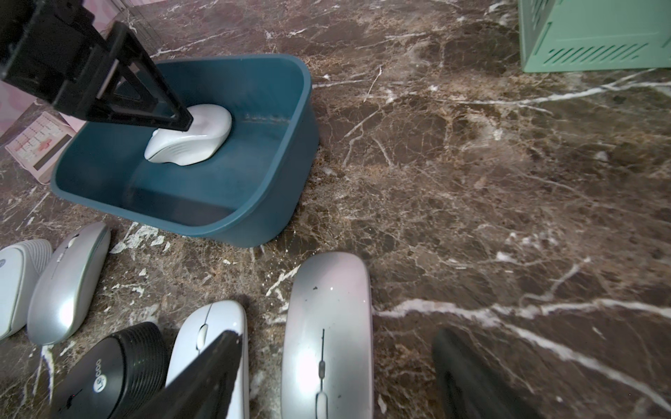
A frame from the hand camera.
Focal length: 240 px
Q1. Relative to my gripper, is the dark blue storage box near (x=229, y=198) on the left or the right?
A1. left

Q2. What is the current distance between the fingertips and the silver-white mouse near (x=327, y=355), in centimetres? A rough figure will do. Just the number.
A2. 6

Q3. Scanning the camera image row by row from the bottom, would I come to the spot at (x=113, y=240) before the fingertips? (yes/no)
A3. no

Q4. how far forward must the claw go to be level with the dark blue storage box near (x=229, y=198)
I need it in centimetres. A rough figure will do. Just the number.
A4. 16

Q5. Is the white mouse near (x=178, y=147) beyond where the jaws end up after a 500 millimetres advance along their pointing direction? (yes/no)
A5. no

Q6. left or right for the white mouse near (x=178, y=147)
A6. left

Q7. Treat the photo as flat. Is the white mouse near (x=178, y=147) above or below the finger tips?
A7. above

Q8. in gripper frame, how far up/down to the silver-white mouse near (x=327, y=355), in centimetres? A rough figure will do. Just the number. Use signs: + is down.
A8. 5

